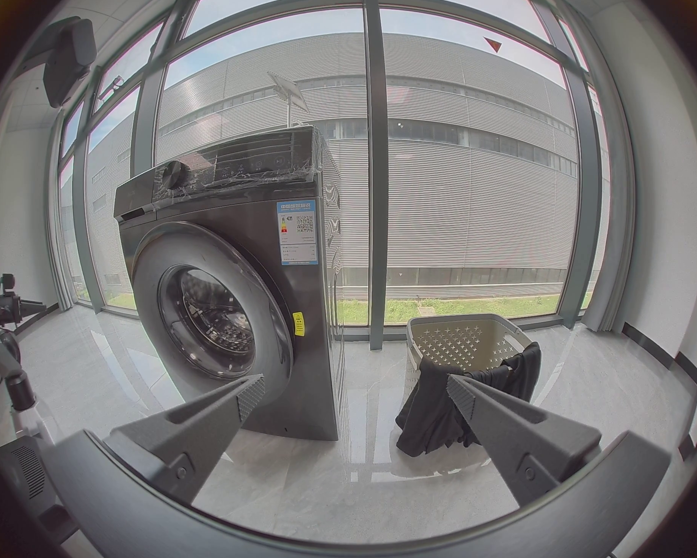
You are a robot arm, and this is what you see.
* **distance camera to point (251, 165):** 27.8 cm
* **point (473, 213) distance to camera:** 89.6 cm
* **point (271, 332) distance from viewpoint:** 33.9 cm
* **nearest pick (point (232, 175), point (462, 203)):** point (232, 175)
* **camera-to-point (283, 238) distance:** 32.2 cm
